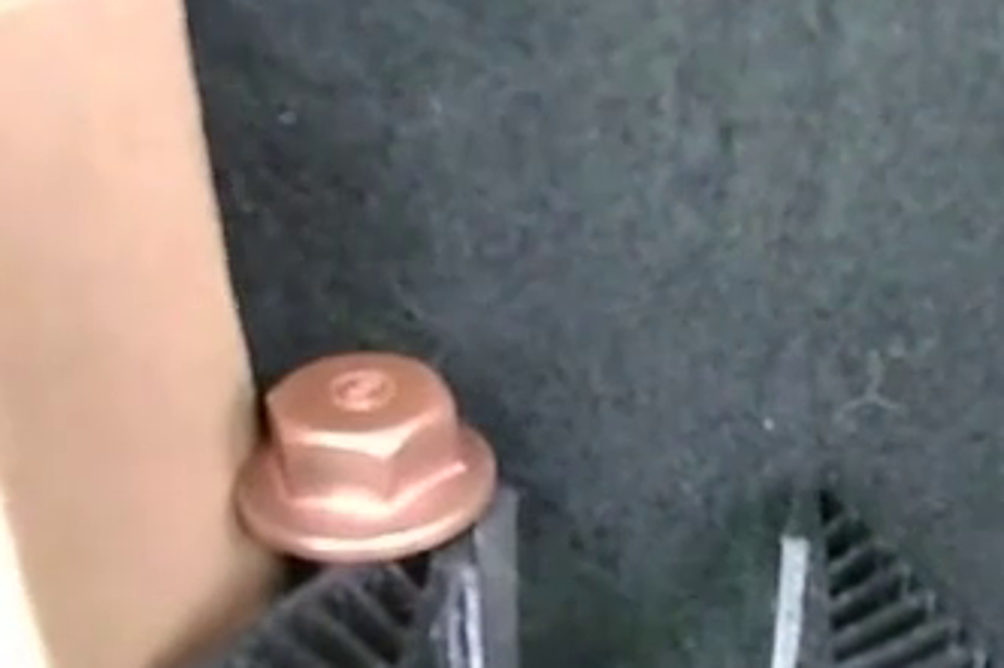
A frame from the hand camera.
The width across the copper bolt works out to 2.1 centimetres.
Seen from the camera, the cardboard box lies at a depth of 10.4 centimetres.
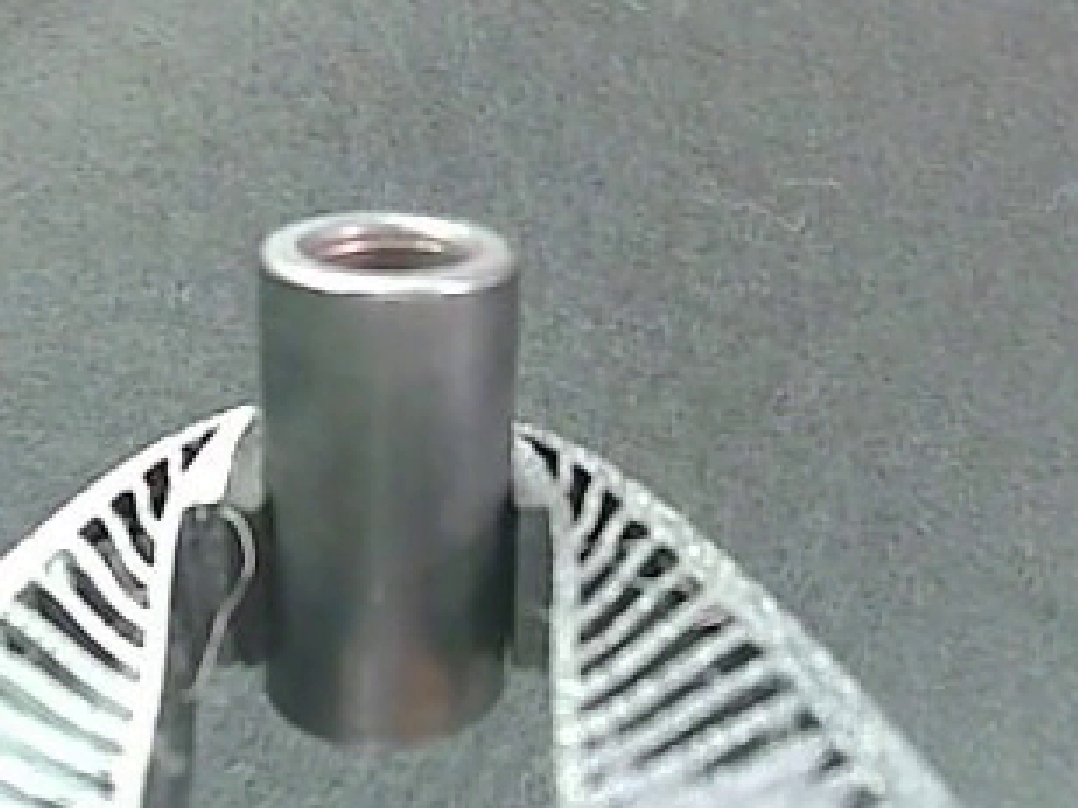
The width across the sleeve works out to 1.9 centimetres.
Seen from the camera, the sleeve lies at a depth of 11.5 centimetres.
